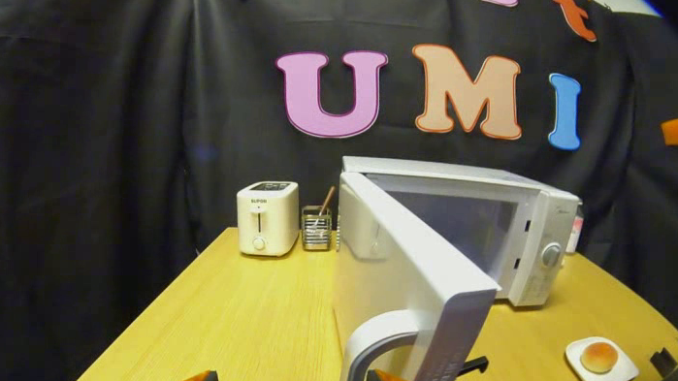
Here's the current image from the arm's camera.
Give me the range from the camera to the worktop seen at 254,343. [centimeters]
36.2 cm.
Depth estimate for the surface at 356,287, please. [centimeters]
32.3 cm.
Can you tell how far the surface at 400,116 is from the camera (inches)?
33.0 in.
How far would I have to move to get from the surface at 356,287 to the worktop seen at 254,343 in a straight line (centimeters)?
18.1 cm.
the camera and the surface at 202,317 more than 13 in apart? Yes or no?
Yes.
